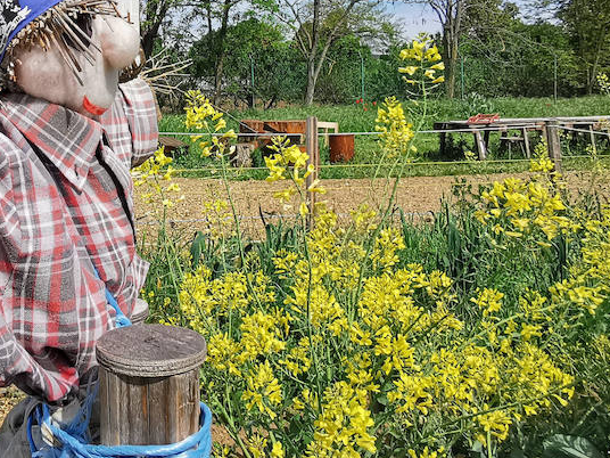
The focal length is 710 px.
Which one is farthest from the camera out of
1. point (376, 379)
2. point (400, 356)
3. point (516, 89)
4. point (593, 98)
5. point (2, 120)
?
point (516, 89)

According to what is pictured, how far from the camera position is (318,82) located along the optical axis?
27.6 m

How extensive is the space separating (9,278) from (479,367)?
1.28 m

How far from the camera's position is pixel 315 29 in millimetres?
25079

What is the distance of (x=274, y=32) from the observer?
2811 centimetres

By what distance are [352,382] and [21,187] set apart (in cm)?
110

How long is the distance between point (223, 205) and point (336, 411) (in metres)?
1.37

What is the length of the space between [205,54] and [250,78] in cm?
200

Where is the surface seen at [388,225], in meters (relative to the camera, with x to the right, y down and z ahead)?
(0.35, -0.03, 3.36)

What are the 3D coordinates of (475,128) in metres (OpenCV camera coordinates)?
(2.82, -1.81, 13.16)

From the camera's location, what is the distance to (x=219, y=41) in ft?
83.7

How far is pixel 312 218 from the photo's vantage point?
2.65 m

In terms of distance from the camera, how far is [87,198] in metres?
1.25

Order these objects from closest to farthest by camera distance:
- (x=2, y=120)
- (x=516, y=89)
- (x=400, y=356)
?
(x=2, y=120), (x=400, y=356), (x=516, y=89)

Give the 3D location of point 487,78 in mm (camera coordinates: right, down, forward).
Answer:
(6773, -5966, 29254)

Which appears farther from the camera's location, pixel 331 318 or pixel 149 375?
pixel 331 318

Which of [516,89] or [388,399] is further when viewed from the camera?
[516,89]

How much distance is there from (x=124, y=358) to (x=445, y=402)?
115 cm

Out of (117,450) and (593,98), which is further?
(593,98)

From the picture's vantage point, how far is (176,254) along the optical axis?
337 centimetres

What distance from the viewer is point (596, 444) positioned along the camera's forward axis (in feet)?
8.54

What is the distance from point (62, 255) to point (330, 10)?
26.0m

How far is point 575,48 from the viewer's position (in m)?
32.1
